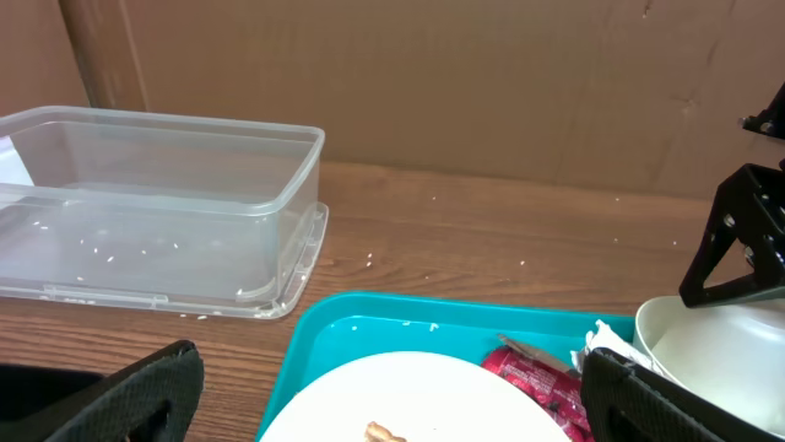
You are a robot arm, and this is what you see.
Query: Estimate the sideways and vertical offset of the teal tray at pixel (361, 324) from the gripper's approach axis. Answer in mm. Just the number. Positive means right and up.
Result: (-26, -148)
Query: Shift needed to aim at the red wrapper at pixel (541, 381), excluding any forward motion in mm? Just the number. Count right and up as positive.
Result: (104, -149)
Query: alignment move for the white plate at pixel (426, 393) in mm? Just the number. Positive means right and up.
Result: (22, -144)
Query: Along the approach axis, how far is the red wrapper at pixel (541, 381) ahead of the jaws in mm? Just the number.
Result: 129
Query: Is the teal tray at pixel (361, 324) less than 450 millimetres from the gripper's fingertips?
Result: Yes.
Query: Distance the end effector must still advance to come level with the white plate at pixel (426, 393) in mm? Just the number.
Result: 114
